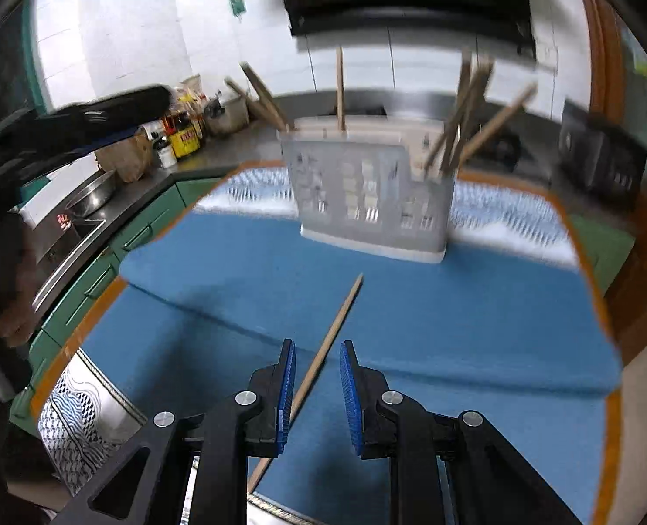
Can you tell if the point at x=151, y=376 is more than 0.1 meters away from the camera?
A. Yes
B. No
A. Yes
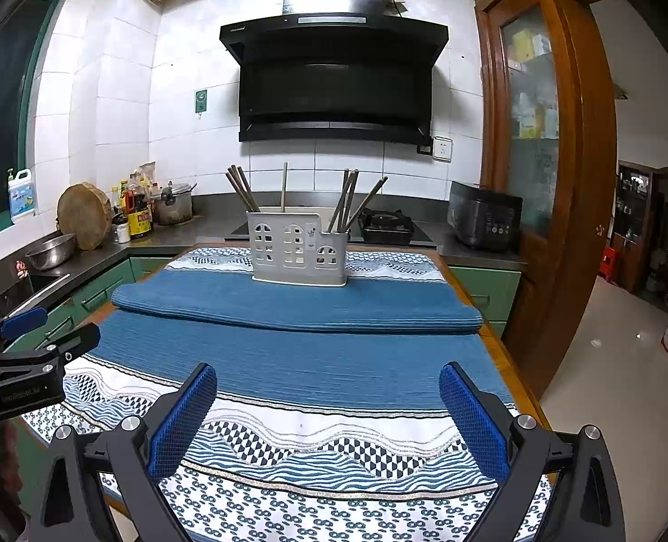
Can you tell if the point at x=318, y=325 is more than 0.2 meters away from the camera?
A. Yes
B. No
A. Yes
